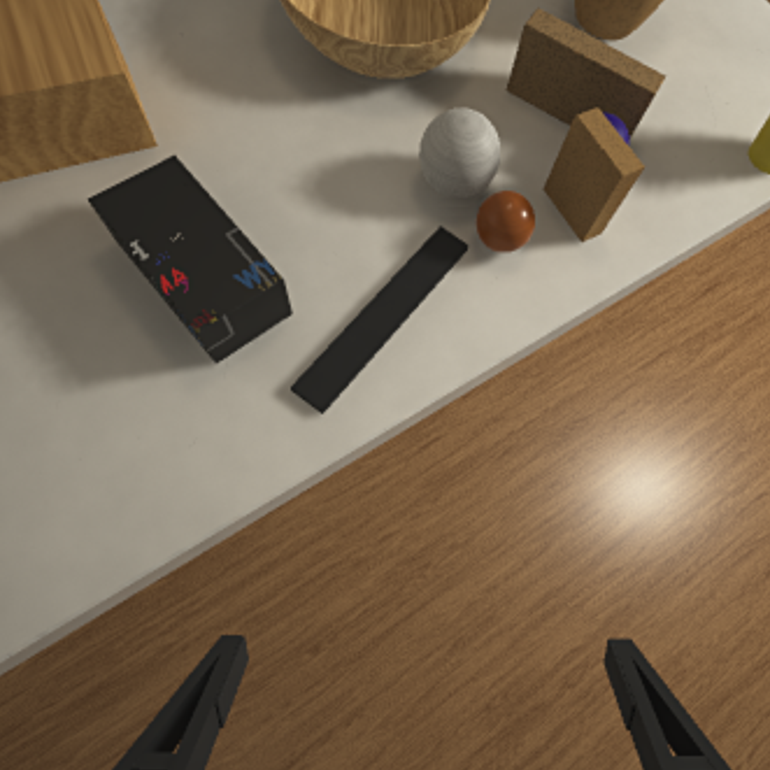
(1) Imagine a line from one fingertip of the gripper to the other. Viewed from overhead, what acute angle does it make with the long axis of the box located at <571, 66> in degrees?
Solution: 29
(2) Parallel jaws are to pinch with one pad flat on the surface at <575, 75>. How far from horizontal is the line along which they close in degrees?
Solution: 0
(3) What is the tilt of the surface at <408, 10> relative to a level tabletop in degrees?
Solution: 0
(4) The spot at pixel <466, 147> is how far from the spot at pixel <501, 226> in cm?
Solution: 5.5
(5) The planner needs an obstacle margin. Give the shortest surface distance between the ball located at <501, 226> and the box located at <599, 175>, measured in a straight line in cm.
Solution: 3.6
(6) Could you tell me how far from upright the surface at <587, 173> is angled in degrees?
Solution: 0
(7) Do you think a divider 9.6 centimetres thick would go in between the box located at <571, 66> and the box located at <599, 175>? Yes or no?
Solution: No
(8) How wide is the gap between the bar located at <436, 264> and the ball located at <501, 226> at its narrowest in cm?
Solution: 0.9
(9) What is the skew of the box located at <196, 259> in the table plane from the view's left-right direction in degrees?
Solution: 50
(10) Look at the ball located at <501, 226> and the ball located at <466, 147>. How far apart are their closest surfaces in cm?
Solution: 0.9
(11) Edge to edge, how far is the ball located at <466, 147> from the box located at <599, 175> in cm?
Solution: 4.0
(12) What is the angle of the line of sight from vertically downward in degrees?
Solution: 22
